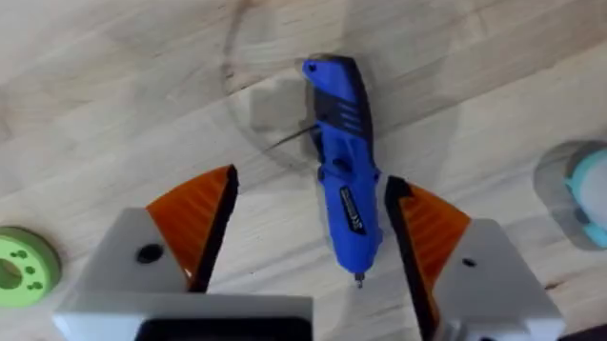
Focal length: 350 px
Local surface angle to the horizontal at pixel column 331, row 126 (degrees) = 17 deg
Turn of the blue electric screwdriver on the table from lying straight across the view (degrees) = 79 deg
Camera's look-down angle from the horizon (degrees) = 70 deg
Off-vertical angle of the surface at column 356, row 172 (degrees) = 79 deg
